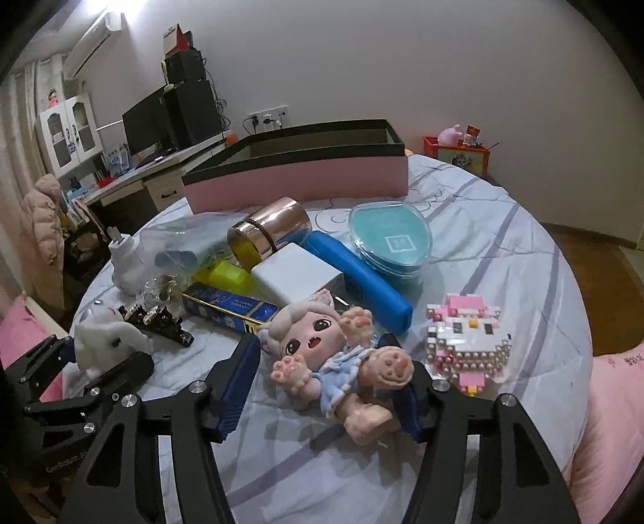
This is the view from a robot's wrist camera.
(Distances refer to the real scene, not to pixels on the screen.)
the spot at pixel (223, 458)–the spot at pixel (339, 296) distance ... 0.111 m.
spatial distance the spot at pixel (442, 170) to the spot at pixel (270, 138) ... 0.325 m.
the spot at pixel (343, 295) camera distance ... 0.151 m.
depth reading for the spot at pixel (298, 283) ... 0.143 m.
